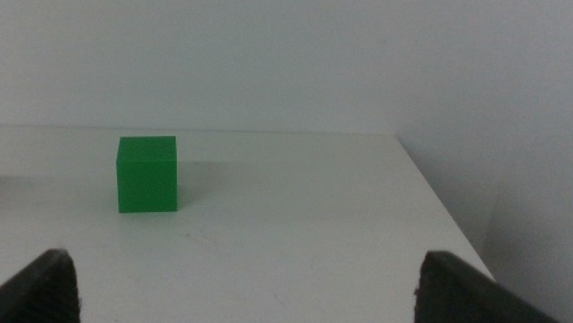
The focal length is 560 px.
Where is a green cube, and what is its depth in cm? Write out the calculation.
Pixel: (147, 154)
Edges: (145, 138), (147, 211)
Span in the image = sqrt((147 - 145)^2 + (211 - 138)^2) = 73 px
Real span: about 6.7 cm
Depth = focal length * real span / span in the image = 560 * 6.7 / 73 = 51.4 cm
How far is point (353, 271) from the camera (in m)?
0.43
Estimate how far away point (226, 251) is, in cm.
44.4
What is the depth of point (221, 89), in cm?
65.0
